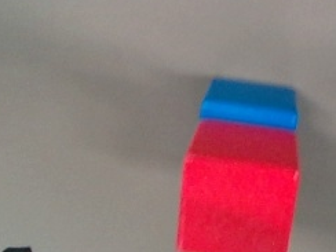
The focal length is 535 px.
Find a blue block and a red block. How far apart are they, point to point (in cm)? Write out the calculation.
Blue block: pixel (250, 104), depth ~ 28.2 cm
Red block: pixel (239, 201), depth ~ 23.1 cm
Offset across the image ~ 4.0 cm
Depth offset = 28.2 - 23.1 = 5.1 cm
Distance = sqrt(offset across the image**2 + depth offset**2) = sqrt(4.0**2 + 5.1**2) = 6.5 cm
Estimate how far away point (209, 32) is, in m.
0.313
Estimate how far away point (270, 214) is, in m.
0.231
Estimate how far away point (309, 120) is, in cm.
32.2
